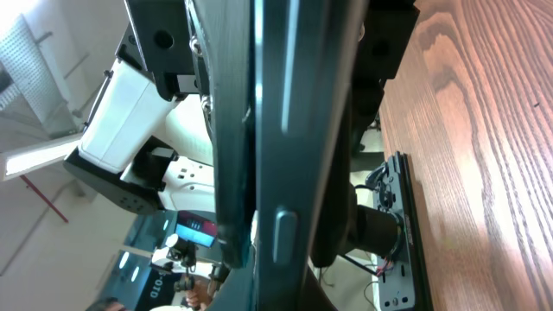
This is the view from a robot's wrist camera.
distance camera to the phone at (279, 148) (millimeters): 51
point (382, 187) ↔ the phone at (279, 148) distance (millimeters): 455
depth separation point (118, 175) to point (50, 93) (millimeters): 2165
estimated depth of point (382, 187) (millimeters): 465
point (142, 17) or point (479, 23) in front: point (142, 17)
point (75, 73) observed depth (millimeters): 2645
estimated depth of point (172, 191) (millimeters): 364
